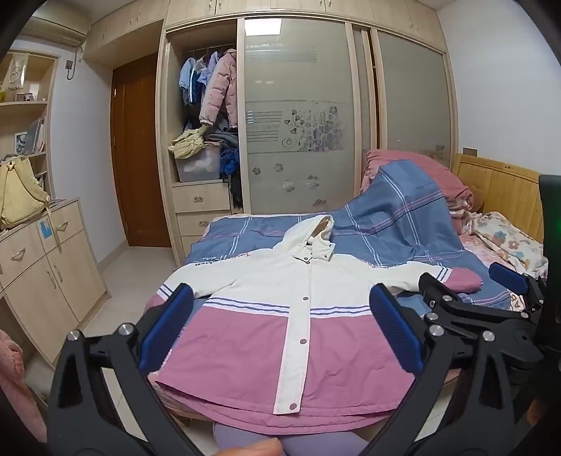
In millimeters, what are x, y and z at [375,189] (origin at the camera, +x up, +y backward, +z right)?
(183, -1079, 512)

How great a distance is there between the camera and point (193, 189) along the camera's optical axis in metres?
1.418

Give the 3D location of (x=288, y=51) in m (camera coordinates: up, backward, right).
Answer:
(1.127, -1.079, 0.054)

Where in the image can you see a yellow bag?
[18, 193]

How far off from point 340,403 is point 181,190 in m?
1.501

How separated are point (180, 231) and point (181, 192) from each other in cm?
30.5

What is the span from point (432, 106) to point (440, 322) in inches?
75.48

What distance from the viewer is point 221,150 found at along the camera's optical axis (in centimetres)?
135.9

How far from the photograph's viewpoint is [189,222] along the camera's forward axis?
149.7cm

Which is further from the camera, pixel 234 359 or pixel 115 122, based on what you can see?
pixel 115 122

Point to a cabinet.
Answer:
(46, 267)

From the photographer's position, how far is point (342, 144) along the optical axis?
4.369 ft

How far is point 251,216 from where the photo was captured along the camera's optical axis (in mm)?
1283

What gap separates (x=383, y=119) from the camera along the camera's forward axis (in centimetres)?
127.8

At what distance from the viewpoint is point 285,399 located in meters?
0.295

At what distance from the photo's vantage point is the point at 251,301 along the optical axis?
55.8cm

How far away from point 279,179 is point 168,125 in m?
0.898

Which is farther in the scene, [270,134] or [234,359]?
[270,134]

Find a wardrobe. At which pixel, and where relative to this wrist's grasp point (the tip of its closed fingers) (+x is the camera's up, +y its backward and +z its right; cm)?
(298, 105), offset (78.2, -109.3, 11.5)

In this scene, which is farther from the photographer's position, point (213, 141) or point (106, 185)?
point (106, 185)
